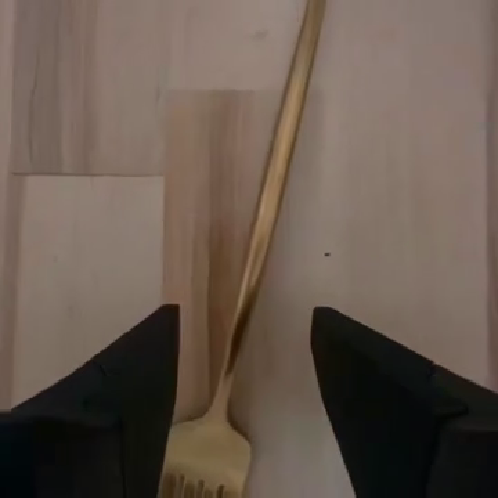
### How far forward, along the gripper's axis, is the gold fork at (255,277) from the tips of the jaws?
Approx. 0.022 metres.

